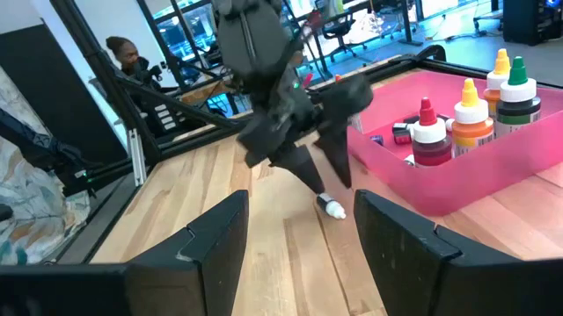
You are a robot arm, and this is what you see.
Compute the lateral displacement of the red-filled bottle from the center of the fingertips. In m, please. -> Relative to the jaws, the side-to-side position of the red-filled bottle is 0.133 m to the right.
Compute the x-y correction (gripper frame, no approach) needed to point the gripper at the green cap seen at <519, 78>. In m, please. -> The sideways and vertical offset from the gripper's axis to the green cap seen at <519, 78> is 0.216 m to the right and 0.032 m up.
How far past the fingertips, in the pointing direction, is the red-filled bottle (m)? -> The remaining forward travel before the fingers are even with the red-filled bottle is 0.166 m.
